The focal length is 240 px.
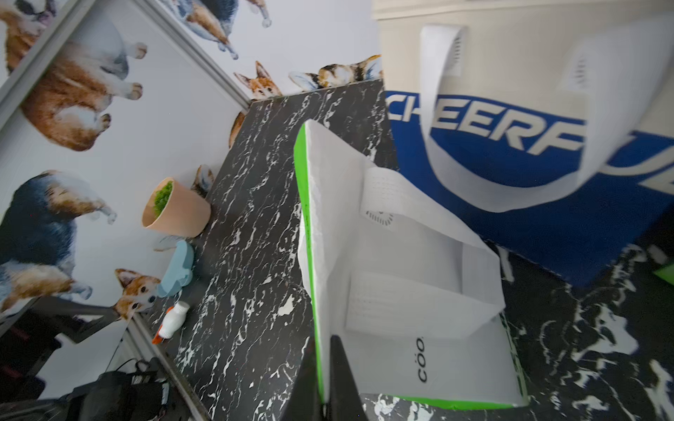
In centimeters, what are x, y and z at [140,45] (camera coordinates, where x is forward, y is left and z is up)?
(61.8, 49.0, 41.3)

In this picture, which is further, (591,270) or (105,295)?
(105,295)

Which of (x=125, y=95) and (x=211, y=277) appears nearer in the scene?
(x=211, y=277)

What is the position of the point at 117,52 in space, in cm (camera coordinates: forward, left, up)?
(58.8, 52.5, 37.7)

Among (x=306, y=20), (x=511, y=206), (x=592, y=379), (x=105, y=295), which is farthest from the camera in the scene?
(x=105, y=295)

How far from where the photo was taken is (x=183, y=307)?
0.550m

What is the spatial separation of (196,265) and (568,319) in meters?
0.704

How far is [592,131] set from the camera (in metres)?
0.120

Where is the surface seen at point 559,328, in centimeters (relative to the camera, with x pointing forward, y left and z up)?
(23.6, -23.4, -10.8)

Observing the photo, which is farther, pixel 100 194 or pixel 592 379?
pixel 100 194

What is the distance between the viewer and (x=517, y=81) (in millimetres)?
145

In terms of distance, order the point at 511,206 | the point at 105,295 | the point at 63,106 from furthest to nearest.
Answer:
the point at 105,295 > the point at 63,106 > the point at 511,206

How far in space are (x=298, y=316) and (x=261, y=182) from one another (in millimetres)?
334

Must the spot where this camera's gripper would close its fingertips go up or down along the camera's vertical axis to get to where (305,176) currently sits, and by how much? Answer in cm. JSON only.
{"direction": "up", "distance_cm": 6.6}

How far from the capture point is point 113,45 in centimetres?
58.2

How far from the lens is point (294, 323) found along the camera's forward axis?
15.74 inches

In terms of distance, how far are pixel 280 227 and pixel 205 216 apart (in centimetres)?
28.3

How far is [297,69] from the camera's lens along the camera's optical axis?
624mm

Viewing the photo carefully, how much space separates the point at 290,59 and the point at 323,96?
0.122m

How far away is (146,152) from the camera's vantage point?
0.661 meters

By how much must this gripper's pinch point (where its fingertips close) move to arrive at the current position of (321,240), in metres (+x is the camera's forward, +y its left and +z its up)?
(-0.006, 0.003, 0.041)

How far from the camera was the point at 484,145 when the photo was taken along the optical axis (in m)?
0.189

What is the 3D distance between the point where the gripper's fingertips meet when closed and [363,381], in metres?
0.027

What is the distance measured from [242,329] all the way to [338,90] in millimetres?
540

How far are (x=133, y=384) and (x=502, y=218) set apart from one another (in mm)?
660

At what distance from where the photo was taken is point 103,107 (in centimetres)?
58.3

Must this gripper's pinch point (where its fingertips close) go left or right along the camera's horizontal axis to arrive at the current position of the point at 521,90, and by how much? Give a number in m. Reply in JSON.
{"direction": "right", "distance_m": 0.120}
